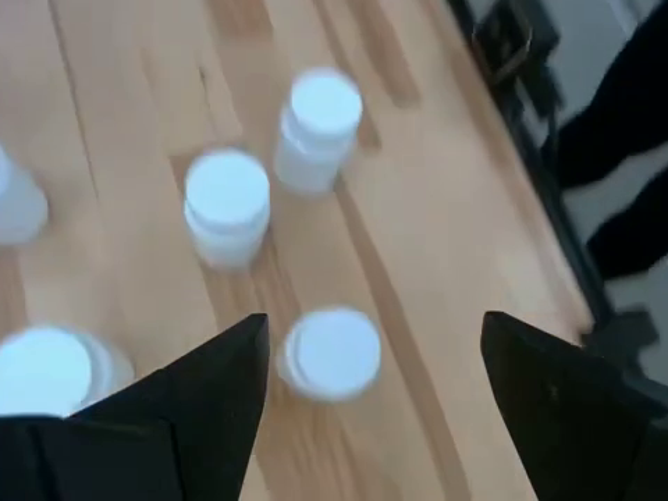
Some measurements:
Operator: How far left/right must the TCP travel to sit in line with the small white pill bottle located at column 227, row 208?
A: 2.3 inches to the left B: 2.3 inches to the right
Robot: A
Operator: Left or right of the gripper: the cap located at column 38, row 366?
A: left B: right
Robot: A
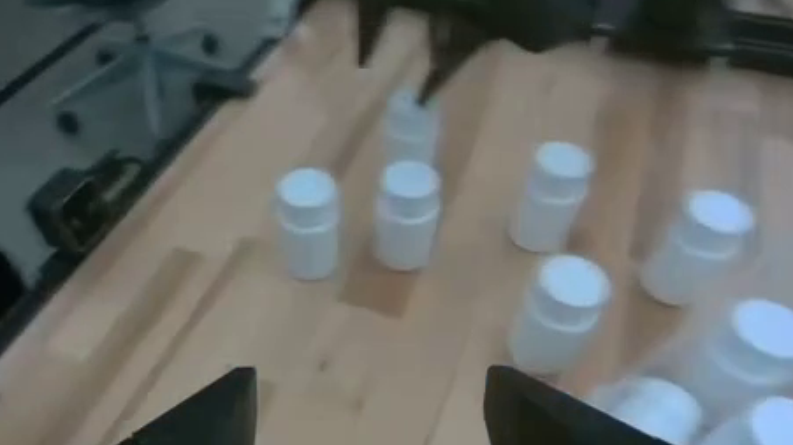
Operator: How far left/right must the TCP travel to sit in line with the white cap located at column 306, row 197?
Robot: 0.7 inches to the left
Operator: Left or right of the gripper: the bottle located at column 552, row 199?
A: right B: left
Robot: A
